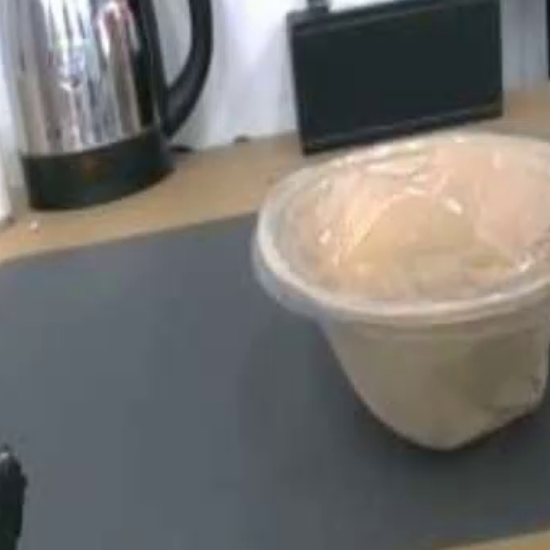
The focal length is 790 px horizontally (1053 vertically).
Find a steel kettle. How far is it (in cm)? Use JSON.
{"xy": [96, 105], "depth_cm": 71.3}
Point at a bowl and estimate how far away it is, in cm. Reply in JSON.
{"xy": [440, 254], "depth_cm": 38.5}
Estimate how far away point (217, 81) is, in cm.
85.6
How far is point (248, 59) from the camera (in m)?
0.848
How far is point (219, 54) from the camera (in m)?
0.847
